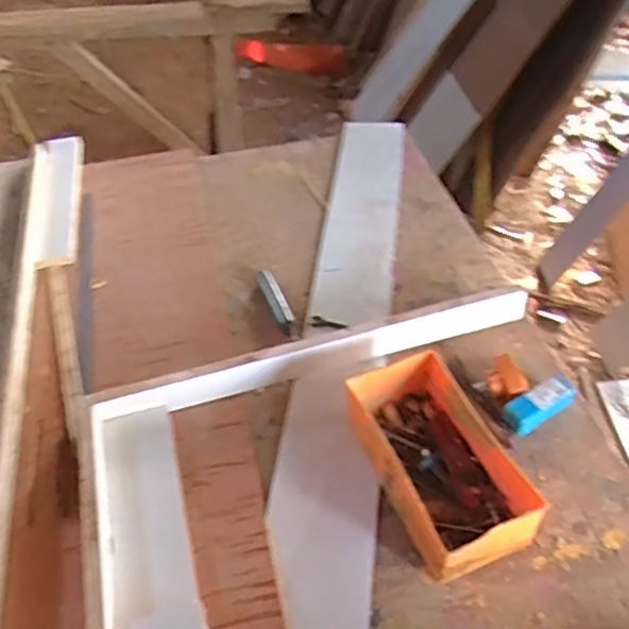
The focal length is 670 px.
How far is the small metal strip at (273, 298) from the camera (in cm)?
101.3
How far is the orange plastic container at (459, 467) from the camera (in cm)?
76.1
